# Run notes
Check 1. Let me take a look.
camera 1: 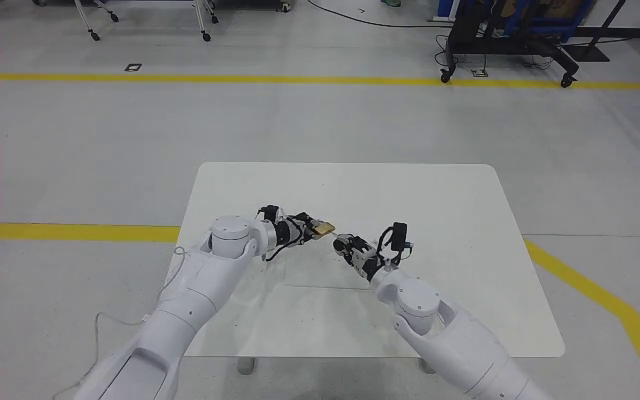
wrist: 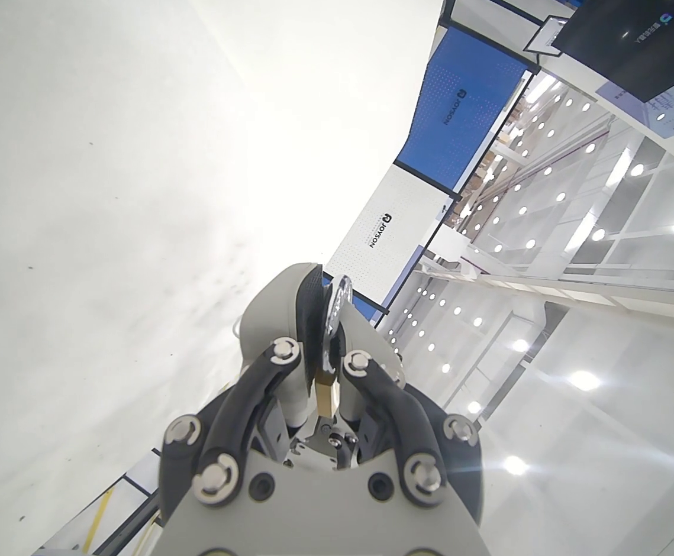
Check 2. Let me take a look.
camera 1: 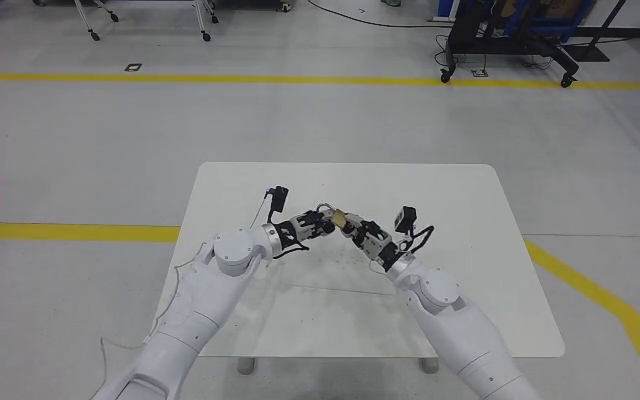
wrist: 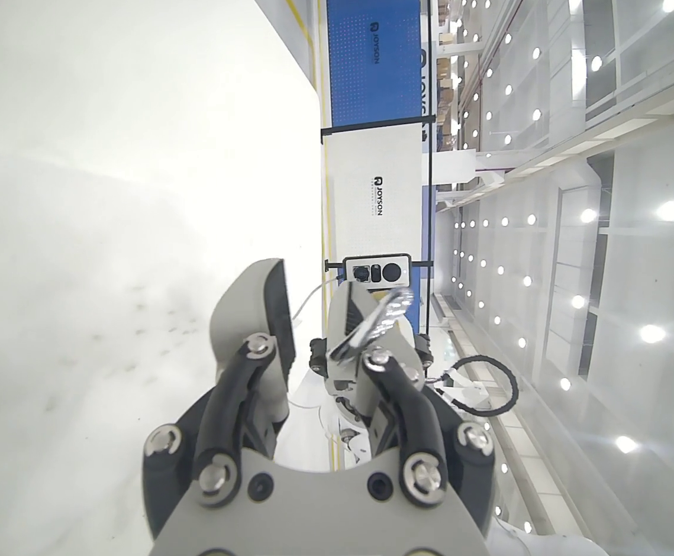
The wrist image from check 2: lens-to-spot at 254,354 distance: 0.091 m
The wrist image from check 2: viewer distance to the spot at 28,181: 0.127 m
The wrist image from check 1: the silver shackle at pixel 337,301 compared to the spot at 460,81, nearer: the silver shackle at pixel 337,301
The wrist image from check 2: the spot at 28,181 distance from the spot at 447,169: 5.151 m
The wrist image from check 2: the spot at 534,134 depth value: 4.565 m
